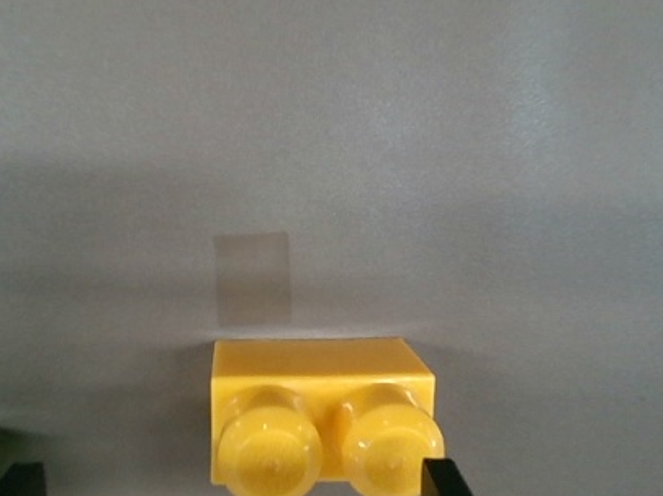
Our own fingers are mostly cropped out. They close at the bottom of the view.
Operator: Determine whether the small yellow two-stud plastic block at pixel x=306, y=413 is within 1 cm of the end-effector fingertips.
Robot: nope
